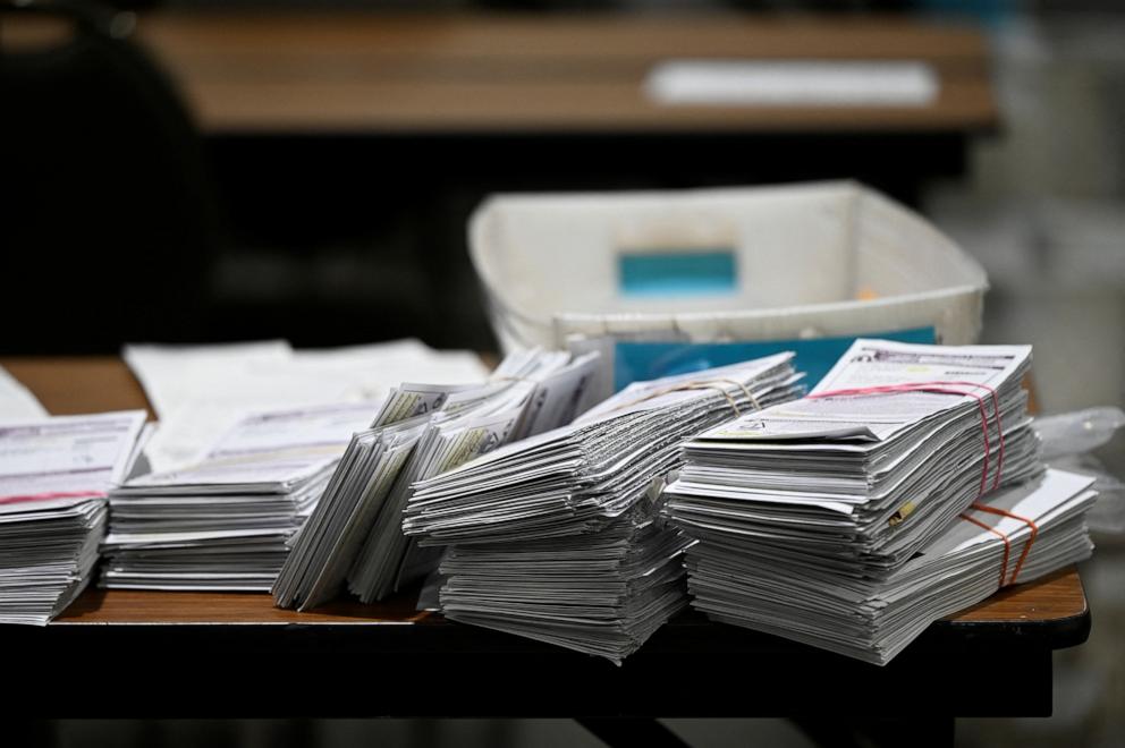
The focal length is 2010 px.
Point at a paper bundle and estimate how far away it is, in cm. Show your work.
Pixel: (868, 496)
Edge pixels: (687, 564), (1034, 435)
Apparent size = sqrt((1034 - 687)**2 + (564 - 435)**2) = 370 px
True size ~ 19.9 cm
Depth = focal length * true size / apparent size = 2010 * 19.9 / 370 = 108.1 cm
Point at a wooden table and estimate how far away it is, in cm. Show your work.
Pixel: (540, 73)
Edge pixels: (159, 59), (982, 73)
Apparent size = sqrt((982 - 159)**2 + (73 - 59)**2) = 823 px
True size ~ 102.0 cm
Depth = focal length * true size / apparent size = 2010 * 102.0 / 823 = 249.1 cm
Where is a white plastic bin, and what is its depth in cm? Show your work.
Pixel: (719, 263)
Edge pixels: (474, 263), (982, 272)
Apparent size = sqrt((982 - 474)**2 + (272 - 263)**2) = 508 px
True size ~ 39.4 cm
Depth = focal length * true size / apparent size = 2010 * 39.4 / 508 = 155.9 cm
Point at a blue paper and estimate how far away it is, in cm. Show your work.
Pixel: (736, 353)
Edge pixels: (614, 364), (936, 339)
Apparent size = sqrt((936 - 614)**2 + (364 - 339)**2) = 323 px
True size ~ 19.8 cm
Depth = focal length * true size / apparent size = 2010 * 19.8 / 323 = 123.2 cm
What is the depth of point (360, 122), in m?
2.252
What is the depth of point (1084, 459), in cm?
126.9
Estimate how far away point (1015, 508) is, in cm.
115.5
